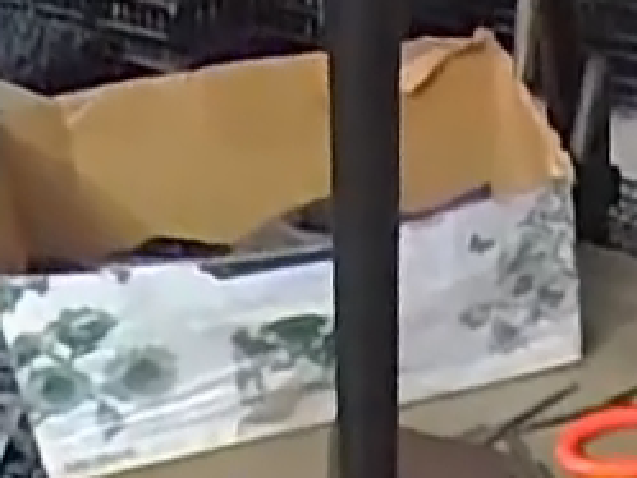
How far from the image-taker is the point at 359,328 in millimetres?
241

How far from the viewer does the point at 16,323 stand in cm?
71.1

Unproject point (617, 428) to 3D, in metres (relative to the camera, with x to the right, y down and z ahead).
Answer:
(0.143, 0.090, 0.727)

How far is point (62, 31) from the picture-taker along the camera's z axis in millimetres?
1398

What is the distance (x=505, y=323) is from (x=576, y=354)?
0.045 metres

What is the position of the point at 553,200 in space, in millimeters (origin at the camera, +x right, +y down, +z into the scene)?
(111, -18, 724)

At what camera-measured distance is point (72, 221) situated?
2.893 ft

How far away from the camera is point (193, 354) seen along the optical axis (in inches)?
28.88

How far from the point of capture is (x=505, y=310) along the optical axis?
2.464ft

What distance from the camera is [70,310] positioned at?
2.319 ft

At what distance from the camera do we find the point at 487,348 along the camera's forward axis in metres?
0.760

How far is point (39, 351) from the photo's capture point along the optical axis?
715 mm

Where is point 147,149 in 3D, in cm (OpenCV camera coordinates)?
(-9.8, -5.1, 89.0)
